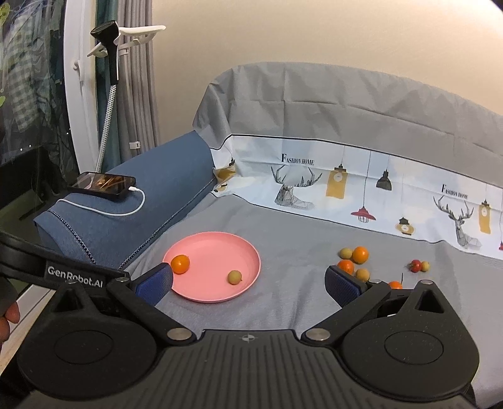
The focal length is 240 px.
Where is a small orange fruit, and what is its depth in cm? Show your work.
Position in the image: (180, 263)
Edges: (177, 255), (184, 273)
Apparent size = √((184 − 177)² + (273 − 255)²) = 19 px
Actual size ≈ 3.7 cm
Depth = focal length × actual size / apparent size = 240 × 3.7 / 19 = 46.7 cm
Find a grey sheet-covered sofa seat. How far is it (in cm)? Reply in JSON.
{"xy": [299, 308], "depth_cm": 37.9}
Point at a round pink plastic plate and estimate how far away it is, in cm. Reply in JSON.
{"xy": [248, 255], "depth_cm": 48.3}
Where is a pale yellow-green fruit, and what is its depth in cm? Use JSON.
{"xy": [235, 277], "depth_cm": 41.9}
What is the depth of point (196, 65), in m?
0.889
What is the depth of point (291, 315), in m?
0.368
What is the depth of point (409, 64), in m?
0.583
